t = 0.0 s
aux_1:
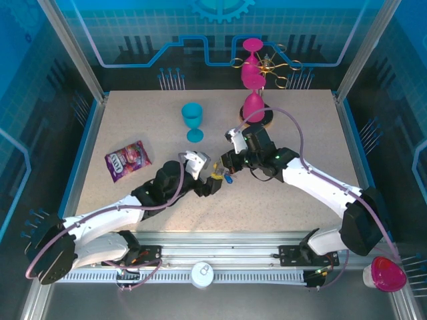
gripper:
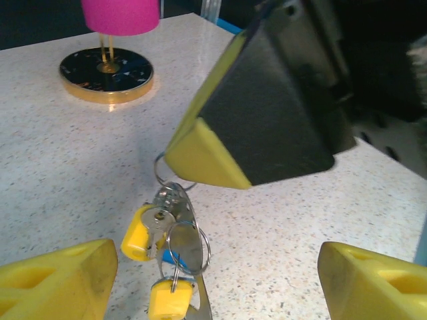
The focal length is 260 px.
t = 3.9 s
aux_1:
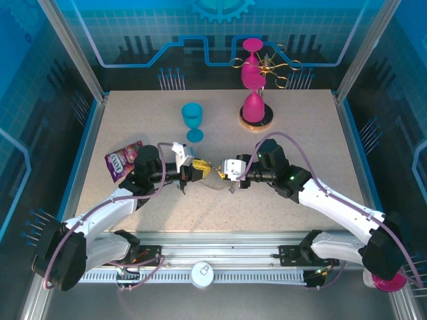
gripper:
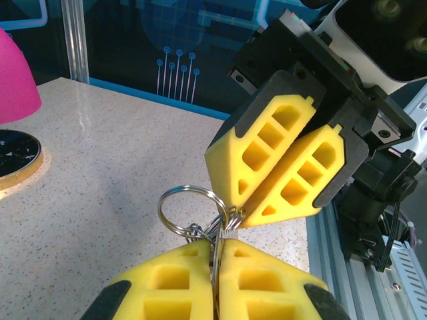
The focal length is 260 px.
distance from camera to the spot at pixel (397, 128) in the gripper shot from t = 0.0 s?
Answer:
Around 7.7 centimeters
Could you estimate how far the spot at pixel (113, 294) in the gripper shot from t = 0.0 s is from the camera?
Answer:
Around 23.7 centimeters
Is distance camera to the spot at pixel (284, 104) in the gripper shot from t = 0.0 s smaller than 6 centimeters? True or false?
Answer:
False
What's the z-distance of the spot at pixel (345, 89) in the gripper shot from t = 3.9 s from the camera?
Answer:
Around 12.5 centimeters
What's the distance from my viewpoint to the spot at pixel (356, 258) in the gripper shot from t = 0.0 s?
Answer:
Around 7.6 centimeters
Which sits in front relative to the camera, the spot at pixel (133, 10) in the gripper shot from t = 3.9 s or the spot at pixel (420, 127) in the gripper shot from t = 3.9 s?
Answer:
The spot at pixel (420, 127) in the gripper shot from t = 3.9 s
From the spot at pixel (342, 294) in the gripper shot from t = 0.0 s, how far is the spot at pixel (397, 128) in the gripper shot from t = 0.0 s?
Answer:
Around 5.2 centimeters
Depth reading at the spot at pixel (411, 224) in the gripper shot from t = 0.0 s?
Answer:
Around 35.2 centimeters
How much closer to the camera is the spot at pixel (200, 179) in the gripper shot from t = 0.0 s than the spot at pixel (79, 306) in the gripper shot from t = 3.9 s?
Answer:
16.0 centimeters
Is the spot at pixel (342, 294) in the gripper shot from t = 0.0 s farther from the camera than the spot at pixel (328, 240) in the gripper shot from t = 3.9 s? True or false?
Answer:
False
